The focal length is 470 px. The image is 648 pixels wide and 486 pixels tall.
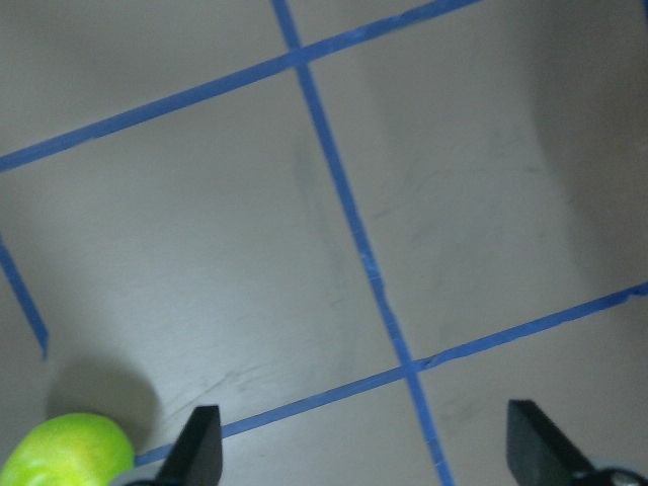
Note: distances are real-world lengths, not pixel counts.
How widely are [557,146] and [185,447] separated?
1.008ft

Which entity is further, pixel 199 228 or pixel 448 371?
pixel 448 371

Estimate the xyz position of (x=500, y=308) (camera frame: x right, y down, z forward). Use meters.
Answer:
(0.129, 0.047, 0.345)

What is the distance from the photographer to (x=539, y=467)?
0.403 feet

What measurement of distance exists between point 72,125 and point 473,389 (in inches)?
13.42

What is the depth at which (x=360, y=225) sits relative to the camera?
32.9 centimetres

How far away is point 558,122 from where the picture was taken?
0.32m

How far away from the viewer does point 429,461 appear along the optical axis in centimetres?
36.7

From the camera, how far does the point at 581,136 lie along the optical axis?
0.32 meters

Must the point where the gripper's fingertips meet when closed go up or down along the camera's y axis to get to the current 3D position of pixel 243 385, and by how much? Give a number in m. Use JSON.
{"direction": "down", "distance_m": 0.047}

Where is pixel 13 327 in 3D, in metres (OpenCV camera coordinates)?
(-0.223, 0.059, 0.335)

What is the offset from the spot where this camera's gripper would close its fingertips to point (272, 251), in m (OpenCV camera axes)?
(-0.049, -0.053, 0.170)

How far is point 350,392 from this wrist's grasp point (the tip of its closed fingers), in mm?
200

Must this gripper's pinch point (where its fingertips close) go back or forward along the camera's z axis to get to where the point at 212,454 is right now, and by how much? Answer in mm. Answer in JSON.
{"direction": "back", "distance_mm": 26}

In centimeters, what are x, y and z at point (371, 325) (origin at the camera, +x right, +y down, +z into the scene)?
(3.3, 5.9, 34.4)

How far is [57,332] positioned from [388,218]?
0.822 feet

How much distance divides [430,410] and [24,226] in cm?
32.1

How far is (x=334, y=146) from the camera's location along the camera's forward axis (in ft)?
1.05

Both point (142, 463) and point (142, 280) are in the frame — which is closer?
point (142, 280)

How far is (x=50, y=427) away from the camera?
1.050ft

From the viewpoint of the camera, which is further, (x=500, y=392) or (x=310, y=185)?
(x=500, y=392)

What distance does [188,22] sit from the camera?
301mm

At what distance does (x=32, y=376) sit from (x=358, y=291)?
0.811ft

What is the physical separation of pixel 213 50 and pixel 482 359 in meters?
0.29

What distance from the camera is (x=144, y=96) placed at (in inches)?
12.16
